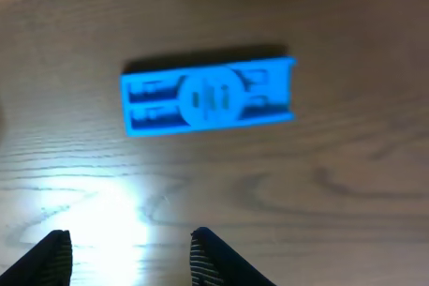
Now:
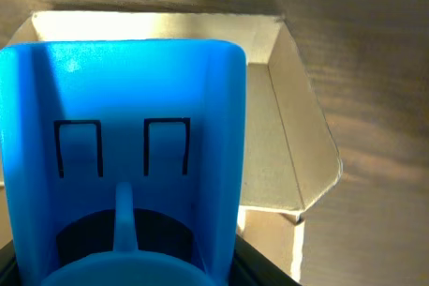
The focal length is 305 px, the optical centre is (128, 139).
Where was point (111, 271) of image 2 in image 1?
moved
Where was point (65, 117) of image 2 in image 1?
moved
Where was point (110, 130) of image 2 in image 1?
moved
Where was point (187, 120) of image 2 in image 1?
moved
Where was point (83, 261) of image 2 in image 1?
moved
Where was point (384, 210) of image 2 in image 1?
[61, 19]
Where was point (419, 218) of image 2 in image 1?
[92, 17]
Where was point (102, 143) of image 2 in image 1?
moved
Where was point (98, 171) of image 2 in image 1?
moved
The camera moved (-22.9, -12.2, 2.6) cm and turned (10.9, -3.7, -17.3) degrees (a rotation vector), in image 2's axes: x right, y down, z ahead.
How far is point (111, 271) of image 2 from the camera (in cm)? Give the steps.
Match in image 1: it moved, so can't triangulate
Depth by eye: about 6.6 cm
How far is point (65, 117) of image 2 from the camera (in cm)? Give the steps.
Match in image 1: it moved, so can't triangulate
Depth by eye: about 7.3 cm
